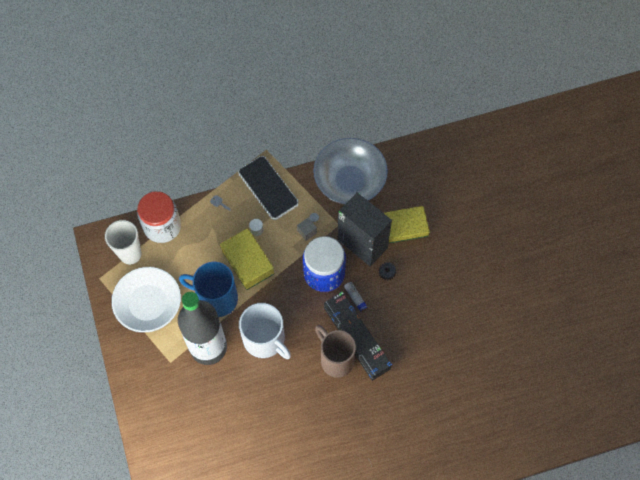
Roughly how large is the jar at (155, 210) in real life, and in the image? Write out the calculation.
Physical span: about 11.3 cm
Opposite edges: (148, 193), (169, 240)
Apparent span = sqrt((169 - 148)^2 + (240 - 193)^2) = 51 px
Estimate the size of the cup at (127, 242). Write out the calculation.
Physical span: about 9.5 cm
Opposite edges: (111, 224), (140, 257)
Apparent span = sqrt((140 - 111)^2 + (257 - 224)^2) = 44 px
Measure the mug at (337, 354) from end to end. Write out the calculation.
Physical span: about 9.2 cm
Opposite edges: (334, 331), (341, 376)
Apparent span = sqrt((341 - 334)^2 + (376 - 331)^2) = 46 px
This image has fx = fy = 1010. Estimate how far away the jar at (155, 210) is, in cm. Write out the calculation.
Depth = focal length * physical span / apparent span = 1010 * 11.3 / 51 = 223.8 cm
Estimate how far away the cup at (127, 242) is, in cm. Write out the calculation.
Depth = focal length * physical span / apparent span = 1010 * 9.5 / 44 = 218.1 cm
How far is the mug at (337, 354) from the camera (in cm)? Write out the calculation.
Depth = focal length * physical span / apparent span = 1010 * 9.2 / 46 = 202.0 cm
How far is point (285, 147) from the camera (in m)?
3.187
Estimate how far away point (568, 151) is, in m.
2.234
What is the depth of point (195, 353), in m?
1.987
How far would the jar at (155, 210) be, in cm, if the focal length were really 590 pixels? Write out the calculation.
Depth = focal length * physical span / apparent span = 590 * 11.3 / 51 = 130.7 cm
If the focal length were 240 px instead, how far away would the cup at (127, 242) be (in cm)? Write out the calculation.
Depth = focal length * physical span / apparent span = 240 * 9.5 / 44 = 51.8 cm
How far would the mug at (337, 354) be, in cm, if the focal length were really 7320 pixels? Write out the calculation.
Depth = focal length * physical span / apparent span = 7320 * 9.2 / 46 = 1464.0 cm
